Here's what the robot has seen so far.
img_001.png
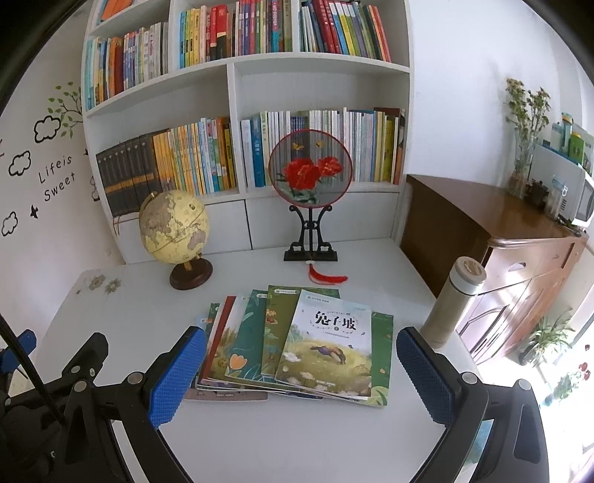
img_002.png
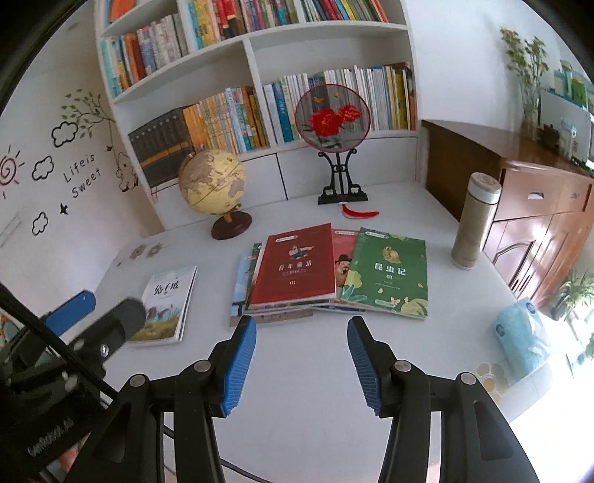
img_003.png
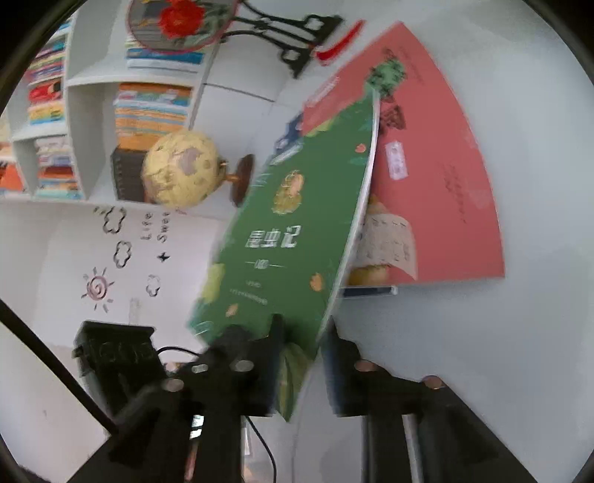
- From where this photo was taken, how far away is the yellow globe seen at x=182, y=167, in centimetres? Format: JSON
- {"value_cm": 38.0}
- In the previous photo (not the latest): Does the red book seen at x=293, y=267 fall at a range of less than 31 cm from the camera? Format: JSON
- {"value": false}
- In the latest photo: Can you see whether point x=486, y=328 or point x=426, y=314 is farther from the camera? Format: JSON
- {"value": "point x=426, y=314"}
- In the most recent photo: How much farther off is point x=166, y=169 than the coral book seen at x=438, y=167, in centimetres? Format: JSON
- {"value_cm": 27.3}
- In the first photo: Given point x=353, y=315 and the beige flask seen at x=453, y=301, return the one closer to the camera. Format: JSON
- {"value": "beige flask seen at x=453, y=301"}
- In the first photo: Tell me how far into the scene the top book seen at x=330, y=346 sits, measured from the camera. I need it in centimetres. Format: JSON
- {"value_cm": 40.3}
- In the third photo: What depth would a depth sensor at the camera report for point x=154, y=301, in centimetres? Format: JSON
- {"value_cm": 149.8}
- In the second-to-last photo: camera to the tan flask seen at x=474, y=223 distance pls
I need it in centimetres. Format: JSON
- {"value_cm": 33.9}
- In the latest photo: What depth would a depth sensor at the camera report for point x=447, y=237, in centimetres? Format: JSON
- {"value_cm": 9.3}
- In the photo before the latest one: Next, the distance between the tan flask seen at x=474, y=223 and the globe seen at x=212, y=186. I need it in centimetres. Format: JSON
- {"value_cm": 58.8}
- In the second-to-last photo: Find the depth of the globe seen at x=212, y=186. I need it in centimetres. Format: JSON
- {"value_cm": 51.5}
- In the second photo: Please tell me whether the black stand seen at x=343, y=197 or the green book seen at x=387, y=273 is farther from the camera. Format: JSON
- {"value": "black stand"}
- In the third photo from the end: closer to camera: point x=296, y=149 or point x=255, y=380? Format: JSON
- {"value": "point x=255, y=380"}
